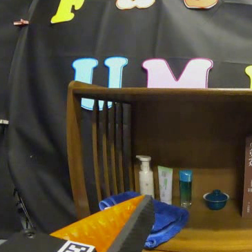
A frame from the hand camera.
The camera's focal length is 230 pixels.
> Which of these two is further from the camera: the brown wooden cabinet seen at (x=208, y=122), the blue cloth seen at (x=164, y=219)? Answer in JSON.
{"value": "brown wooden cabinet"}
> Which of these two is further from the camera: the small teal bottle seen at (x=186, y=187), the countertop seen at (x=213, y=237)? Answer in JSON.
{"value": "small teal bottle"}
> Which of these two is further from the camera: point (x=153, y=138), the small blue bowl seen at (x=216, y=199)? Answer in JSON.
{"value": "point (x=153, y=138)"}
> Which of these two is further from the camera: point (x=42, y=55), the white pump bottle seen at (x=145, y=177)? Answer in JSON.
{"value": "point (x=42, y=55)"}
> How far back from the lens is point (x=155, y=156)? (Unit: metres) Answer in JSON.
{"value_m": 0.752}
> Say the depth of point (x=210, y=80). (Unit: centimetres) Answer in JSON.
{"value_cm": 99.2}
